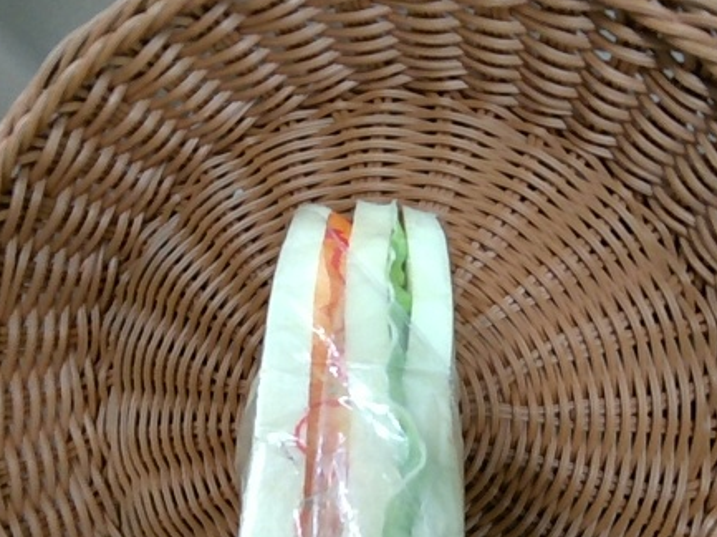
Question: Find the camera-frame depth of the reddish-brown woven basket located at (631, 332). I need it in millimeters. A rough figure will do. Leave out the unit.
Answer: 203

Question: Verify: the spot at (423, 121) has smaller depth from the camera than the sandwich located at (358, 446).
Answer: no

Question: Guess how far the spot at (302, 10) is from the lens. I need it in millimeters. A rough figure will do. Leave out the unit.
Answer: 189

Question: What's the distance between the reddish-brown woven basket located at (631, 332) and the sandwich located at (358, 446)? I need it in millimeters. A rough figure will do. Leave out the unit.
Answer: 110

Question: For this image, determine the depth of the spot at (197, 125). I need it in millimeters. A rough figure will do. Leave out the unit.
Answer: 209

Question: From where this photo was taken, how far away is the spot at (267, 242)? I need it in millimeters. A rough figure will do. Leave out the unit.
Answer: 224

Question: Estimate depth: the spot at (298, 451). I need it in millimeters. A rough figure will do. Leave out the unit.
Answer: 140

